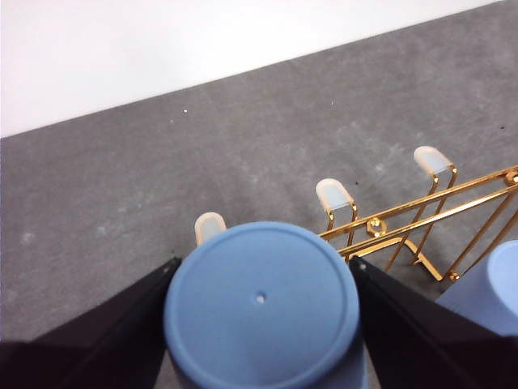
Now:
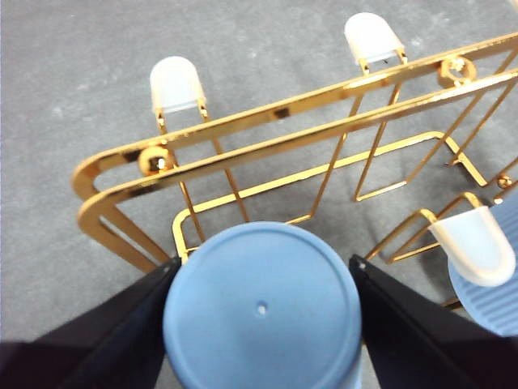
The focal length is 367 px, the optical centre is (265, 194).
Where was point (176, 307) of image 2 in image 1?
moved
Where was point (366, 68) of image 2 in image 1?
[330, 213]
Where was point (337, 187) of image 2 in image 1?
hidden
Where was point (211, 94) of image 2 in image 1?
[223, 212]
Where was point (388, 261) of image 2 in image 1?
hidden
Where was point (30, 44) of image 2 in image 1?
[80, 176]
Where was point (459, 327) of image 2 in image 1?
on the gripper
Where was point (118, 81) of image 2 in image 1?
[150, 204]
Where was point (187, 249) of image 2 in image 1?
hidden
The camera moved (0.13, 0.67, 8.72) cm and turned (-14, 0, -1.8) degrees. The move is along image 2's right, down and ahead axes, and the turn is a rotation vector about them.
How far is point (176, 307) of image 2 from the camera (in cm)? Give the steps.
Match in image 1: it moved, so can't triangulate
Depth by eye ≈ 10.1 cm
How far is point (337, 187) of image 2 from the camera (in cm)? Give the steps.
Match in image 1: hidden, so can't triangulate
Depth by eye ≈ 29.5 cm
